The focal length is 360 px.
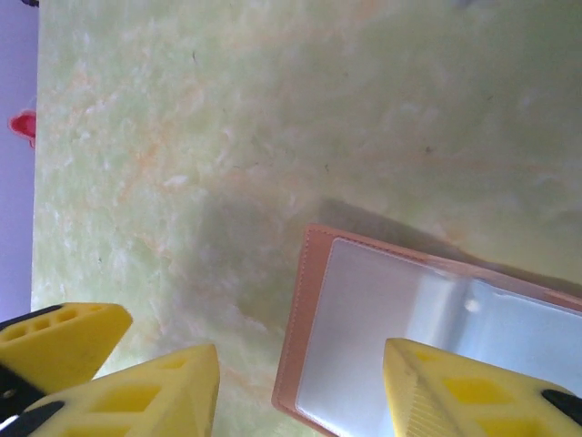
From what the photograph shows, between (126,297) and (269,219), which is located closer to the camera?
(269,219)

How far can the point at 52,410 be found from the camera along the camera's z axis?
2.44 inches

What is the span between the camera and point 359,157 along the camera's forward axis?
0.582 ft

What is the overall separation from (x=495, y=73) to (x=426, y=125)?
3.2 centimetres

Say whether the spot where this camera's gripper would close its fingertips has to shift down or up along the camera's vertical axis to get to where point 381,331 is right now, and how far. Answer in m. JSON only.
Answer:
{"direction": "down", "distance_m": 0.019}

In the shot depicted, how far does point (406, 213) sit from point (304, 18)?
0.12 meters

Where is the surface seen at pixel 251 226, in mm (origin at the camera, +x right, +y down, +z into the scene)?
(-26, 5, 223)

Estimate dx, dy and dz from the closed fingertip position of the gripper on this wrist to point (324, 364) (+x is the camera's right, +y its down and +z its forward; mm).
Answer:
(15, 43, 100)

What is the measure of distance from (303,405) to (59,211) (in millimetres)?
358

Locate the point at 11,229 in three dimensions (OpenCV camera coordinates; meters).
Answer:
(-0.397, 0.015, 0.493)

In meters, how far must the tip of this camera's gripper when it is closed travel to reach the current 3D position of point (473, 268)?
0.09

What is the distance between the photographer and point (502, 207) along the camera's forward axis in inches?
5.55

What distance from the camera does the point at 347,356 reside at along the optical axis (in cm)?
18.4

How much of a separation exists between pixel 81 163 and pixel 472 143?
36.7 cm

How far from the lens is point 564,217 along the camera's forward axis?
129 mm

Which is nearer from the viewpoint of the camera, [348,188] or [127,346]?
[348,188]

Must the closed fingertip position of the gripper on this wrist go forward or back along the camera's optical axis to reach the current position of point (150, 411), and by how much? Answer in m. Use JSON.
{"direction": "back", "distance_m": 0.031}

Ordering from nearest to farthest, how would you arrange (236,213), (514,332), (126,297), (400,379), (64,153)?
1. (400,379)
2. (514,332)
3. (236,213)
4. (126,297)
5. (64,153)

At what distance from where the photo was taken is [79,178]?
1.204 ft

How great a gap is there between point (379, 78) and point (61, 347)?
8.25 inches

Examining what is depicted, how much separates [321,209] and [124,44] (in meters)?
0.25

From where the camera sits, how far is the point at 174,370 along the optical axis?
75 mm

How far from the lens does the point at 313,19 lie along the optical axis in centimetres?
19.1

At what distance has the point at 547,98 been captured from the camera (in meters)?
0.13

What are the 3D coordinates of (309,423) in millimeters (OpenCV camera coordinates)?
(9, 116, 199)

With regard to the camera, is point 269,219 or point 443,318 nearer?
point 443,318

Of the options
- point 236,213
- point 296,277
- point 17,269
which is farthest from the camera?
point 17,269
